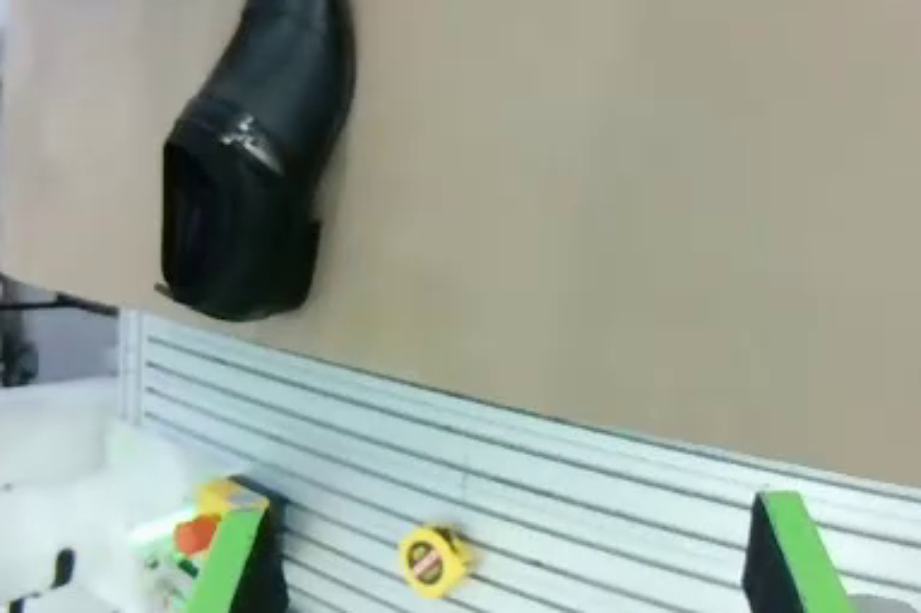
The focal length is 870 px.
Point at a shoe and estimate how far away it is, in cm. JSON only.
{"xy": [251, 143], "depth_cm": 52.5}
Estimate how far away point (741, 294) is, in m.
0.428
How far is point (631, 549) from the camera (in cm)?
61.8
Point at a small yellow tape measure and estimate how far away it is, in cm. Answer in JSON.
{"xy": [434, 554], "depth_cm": 70.2}
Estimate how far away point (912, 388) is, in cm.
38.2
